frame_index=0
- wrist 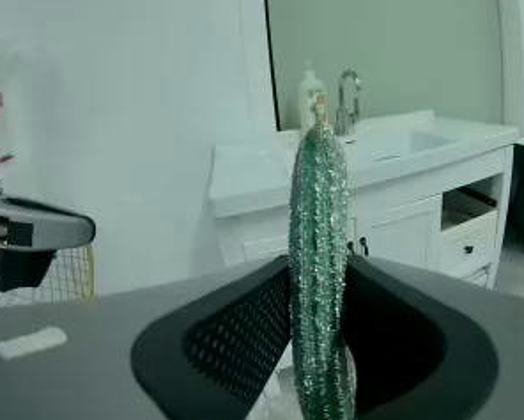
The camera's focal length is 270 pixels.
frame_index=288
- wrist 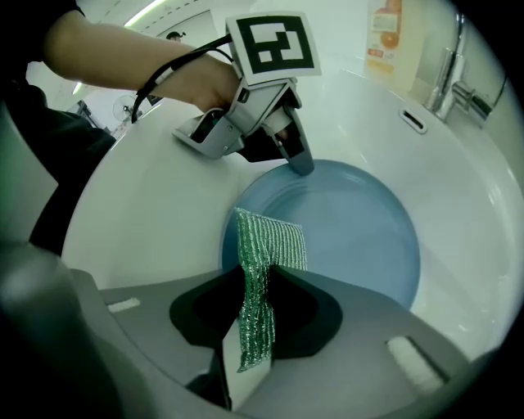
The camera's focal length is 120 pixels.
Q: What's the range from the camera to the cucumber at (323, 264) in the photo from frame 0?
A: approximately 92 mm
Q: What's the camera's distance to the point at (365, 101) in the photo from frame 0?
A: approximately 1136 mm
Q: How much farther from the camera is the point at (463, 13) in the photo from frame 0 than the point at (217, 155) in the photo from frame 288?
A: 819 mm
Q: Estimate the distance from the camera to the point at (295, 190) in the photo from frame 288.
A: approximately 177 mm
